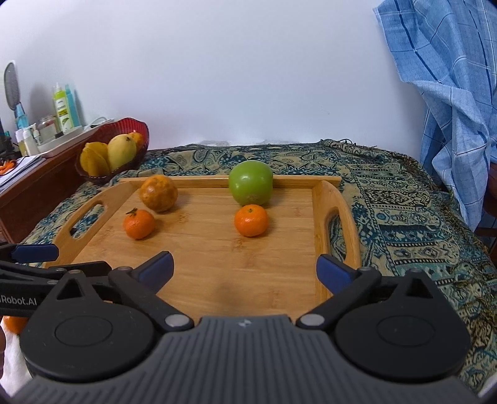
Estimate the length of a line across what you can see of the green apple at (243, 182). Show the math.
Actual size ≈ 5.4 cm
Edge pixels: (228, 182), (272, 182)
Size in pixels = 272 - 228 = 44 px
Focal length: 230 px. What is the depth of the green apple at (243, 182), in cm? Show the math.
Distance from the camera = focal length · actual size / size in pixels = 230 · 5.4 / 44 = 28.2 cm
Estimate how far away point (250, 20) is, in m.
0.477
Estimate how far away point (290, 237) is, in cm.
24.6
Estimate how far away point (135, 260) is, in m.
0.238
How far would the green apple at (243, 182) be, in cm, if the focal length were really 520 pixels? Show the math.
Distance from the camera = focal length · actual size / size in pixels = 520 · 5.4 / 44 = 63.8 cm
